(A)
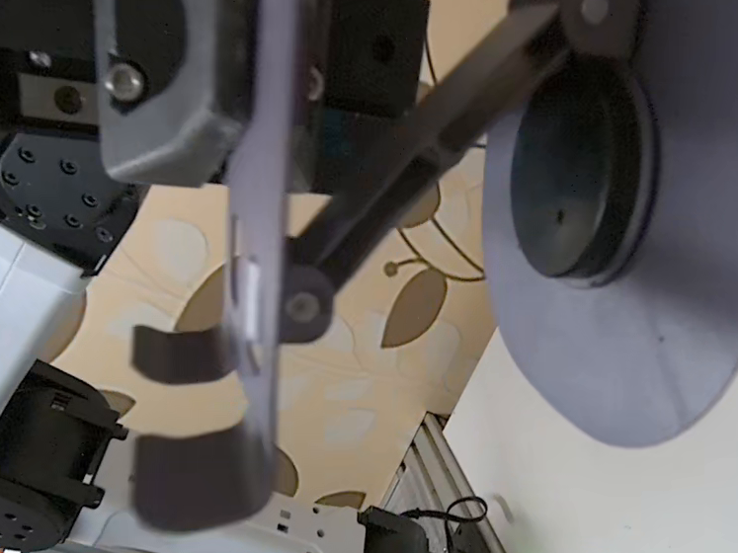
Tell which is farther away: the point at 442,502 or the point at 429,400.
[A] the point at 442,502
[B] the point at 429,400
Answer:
B
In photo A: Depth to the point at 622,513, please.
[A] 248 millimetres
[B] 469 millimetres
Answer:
B
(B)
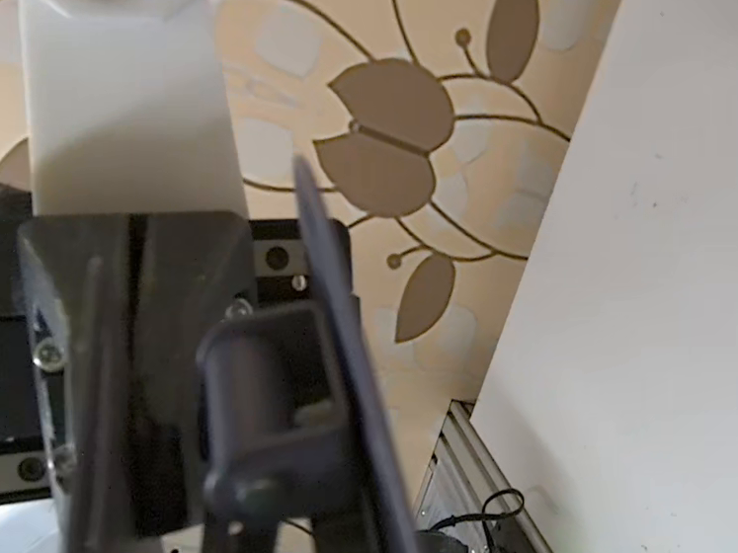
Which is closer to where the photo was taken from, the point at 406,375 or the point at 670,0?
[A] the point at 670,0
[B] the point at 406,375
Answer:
A
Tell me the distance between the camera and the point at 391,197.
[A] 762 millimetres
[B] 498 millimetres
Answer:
A
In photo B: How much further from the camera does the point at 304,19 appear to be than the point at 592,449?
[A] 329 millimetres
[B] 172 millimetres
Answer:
B
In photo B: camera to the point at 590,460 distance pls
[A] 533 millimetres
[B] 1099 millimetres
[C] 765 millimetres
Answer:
A
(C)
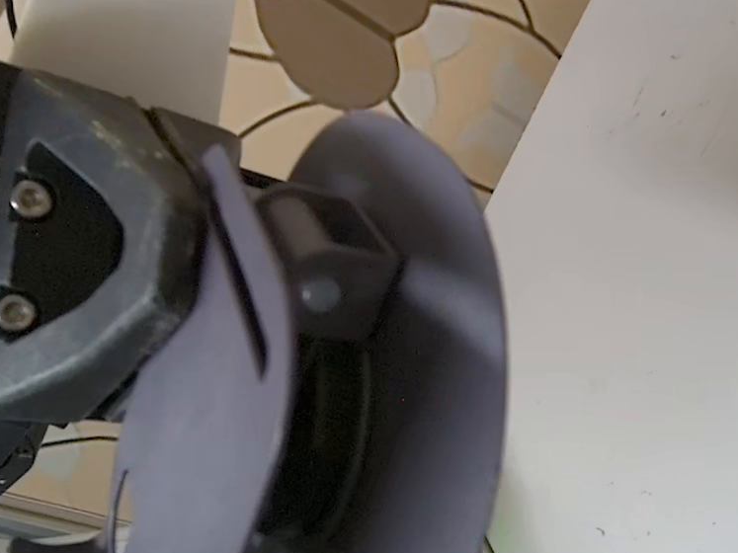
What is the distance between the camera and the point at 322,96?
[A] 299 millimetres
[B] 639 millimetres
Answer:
B
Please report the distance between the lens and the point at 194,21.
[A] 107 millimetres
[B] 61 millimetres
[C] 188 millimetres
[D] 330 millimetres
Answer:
C
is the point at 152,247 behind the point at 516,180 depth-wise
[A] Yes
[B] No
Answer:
B
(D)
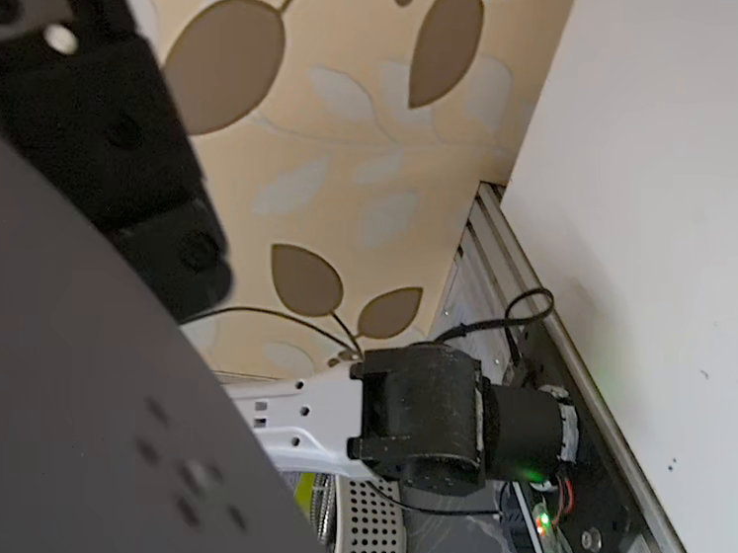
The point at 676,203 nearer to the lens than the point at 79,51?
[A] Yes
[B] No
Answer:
B
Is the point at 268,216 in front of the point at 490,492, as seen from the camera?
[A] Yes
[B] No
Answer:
B
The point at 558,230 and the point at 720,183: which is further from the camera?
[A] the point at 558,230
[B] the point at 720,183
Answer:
A
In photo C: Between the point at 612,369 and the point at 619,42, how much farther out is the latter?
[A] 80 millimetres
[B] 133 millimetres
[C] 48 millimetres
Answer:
B
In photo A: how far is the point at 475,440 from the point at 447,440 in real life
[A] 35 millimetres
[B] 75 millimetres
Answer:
B
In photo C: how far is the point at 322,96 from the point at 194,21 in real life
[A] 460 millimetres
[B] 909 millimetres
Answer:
A
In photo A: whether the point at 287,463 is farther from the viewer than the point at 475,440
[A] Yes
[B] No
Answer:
A
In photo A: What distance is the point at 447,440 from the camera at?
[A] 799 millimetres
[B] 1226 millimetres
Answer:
A
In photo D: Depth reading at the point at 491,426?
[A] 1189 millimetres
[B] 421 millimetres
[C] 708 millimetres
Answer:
B
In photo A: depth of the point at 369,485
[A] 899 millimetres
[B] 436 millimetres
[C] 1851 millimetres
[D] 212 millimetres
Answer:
A
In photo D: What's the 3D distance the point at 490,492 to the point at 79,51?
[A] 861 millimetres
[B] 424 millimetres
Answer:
B
